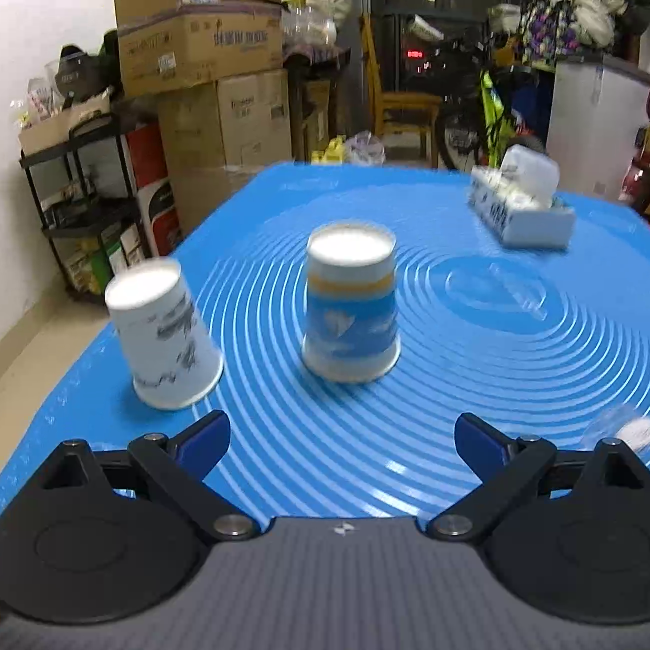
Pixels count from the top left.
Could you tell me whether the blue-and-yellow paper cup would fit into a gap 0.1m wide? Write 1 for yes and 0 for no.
1
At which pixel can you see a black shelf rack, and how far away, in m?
(89, 210), 0.781m
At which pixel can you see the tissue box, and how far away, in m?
(517, 214), 0.345m
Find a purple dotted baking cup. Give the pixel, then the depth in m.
no purple dotted baking cup in view
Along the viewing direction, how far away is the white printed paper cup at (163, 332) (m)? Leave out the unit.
0.189
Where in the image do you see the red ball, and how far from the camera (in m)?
no red ball in view
